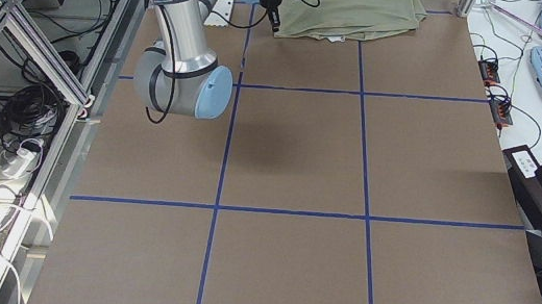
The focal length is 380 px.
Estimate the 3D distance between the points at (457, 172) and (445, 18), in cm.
63.1
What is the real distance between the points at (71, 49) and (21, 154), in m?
0.709
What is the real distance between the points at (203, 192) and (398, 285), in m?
0.542
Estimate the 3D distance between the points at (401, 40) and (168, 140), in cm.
85.9
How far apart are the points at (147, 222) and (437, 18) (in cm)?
119.4
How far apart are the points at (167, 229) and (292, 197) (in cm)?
33.1
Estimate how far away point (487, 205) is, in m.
1.024
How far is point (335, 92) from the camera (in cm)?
123.6
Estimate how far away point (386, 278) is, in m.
0.920
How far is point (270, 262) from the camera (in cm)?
94.0
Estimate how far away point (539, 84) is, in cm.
137.2
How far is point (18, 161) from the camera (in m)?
1.857
